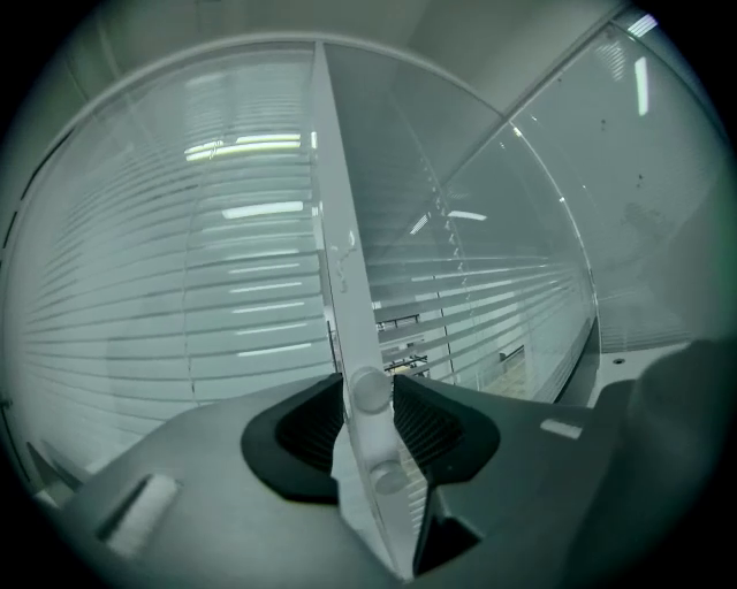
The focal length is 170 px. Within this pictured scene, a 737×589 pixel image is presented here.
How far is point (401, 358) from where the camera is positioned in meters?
0.177

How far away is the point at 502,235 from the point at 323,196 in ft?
1.096

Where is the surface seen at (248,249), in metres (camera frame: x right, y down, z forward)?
(-0.111, -0.039, 0.140)

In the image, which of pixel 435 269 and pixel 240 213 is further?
pixel 435 269

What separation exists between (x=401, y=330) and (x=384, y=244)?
9.9 cm

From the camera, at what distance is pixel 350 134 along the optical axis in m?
0.226

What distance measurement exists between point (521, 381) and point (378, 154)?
44.4cm

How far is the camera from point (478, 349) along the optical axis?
0.208m

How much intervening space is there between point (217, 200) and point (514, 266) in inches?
18.23

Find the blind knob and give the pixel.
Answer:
(372, 389)

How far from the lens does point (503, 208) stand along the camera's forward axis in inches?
12.31

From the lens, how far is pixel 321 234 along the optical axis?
0.524 ft

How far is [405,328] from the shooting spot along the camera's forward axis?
18.4 centimetres

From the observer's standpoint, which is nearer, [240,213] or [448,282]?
[240,213]

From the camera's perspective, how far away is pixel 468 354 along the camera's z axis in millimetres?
201

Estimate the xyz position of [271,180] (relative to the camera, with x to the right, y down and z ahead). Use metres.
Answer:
(-0.108, -0.124, 0.159)

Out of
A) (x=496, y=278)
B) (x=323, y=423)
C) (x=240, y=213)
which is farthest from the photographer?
(x=496, y=278)

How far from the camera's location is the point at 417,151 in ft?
0.865
